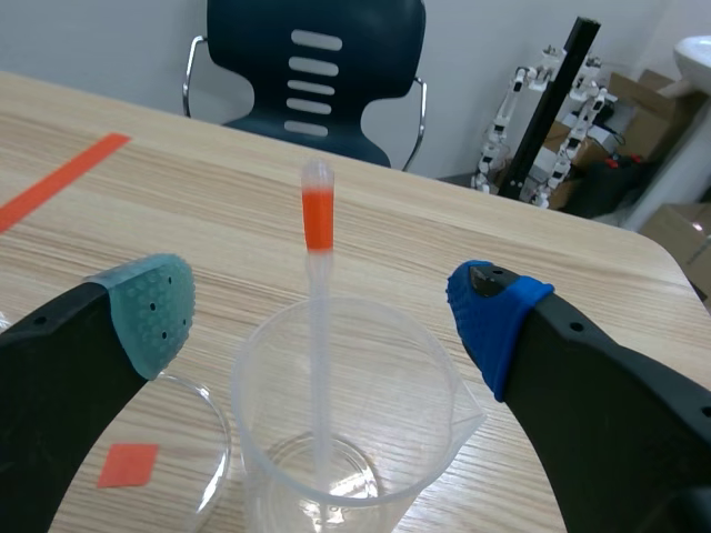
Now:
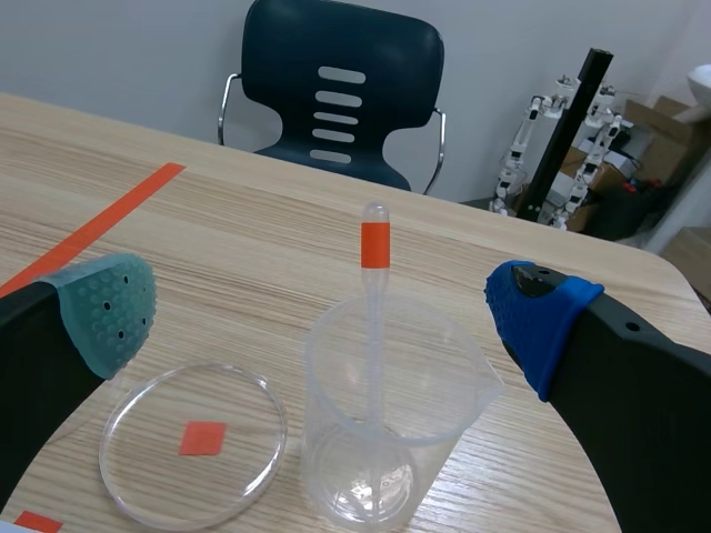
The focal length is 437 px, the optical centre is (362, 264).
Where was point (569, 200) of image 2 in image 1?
[551, 176]
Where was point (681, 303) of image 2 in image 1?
[671, 289]
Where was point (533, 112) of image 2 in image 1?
[518, 84]
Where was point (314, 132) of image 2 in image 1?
[288, 102]
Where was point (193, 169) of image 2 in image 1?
[141, 141]
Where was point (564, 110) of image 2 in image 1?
[549, 82]
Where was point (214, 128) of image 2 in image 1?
[179, 96]
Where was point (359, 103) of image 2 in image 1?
[335, 72]
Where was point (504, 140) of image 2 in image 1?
[488, 113]
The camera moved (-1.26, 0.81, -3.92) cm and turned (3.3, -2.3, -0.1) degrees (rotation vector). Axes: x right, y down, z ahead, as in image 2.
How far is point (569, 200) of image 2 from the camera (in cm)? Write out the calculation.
In image 1: (551, 176)
Lens distortion: small
With the camera's turn undone = (551, 176) rotated by (-3.3, 2.3, 0.1) degrees = (570, 201)
Parallax in x = 570 − 569 = 1 px, too small to triangulate
Estimated depth ≈ 187.1 cm
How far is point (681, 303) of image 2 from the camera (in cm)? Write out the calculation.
In image 1: (671, 289)
Lens distortion: small
With the camera's turn undone = (671, 289) rotated by (-3.3, 2.3, 0.1) degrees = (700, 316)
Parallax in x = 700 − 681 = 19 px
Pixels from centre = 700 − 362 = 338 px
Depth = (focal length × move right − pixels from centre × move ahead) ÷ parallax = (437 × (-1.26) − 338 × (-3.92)) ÷ 19 = (-550.62 − (-1324.96)) ÷ 19 = 774.34 ÷ 19 = 40.8 cm
